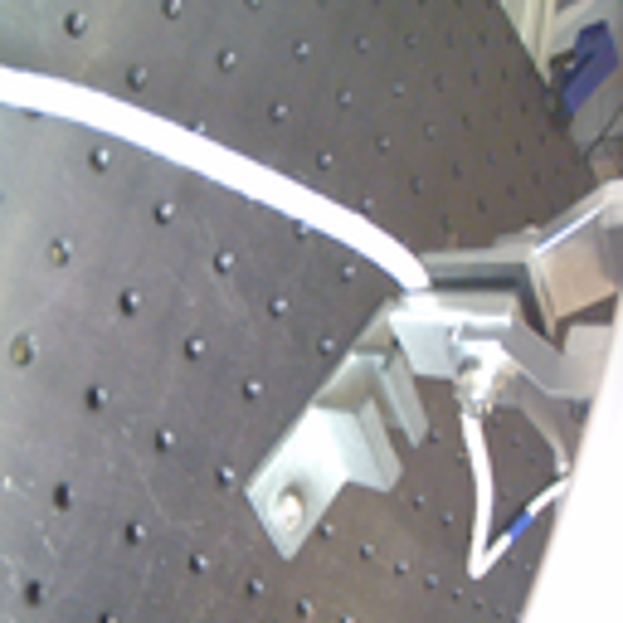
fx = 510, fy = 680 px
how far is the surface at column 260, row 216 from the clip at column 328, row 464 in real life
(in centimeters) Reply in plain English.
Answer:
Somewhere around 7.5 cm.
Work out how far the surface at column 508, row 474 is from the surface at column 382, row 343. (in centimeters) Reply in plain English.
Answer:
Estimated: 12.8 cm.
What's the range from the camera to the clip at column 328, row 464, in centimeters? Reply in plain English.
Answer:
Roughly 19.3 cm from the viewpoint.
